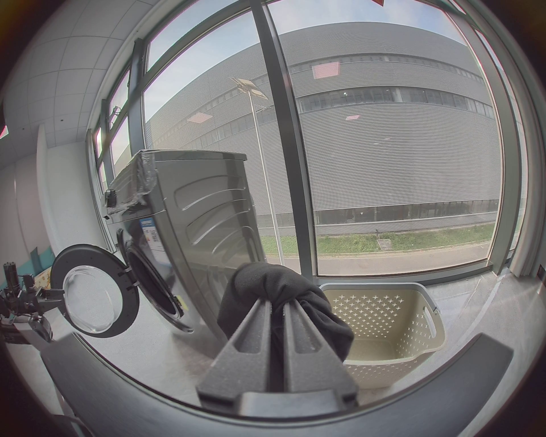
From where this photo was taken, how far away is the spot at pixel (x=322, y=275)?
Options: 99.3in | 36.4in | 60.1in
36.4in
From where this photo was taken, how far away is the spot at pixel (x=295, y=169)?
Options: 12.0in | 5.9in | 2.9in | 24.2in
24.2in
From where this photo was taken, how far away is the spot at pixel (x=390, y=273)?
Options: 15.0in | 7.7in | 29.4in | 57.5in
29.4in
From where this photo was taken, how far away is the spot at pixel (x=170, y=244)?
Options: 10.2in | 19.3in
10.2in
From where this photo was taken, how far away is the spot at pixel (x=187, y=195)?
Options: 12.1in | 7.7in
12.1in
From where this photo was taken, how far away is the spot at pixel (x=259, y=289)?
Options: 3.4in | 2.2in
3.4in
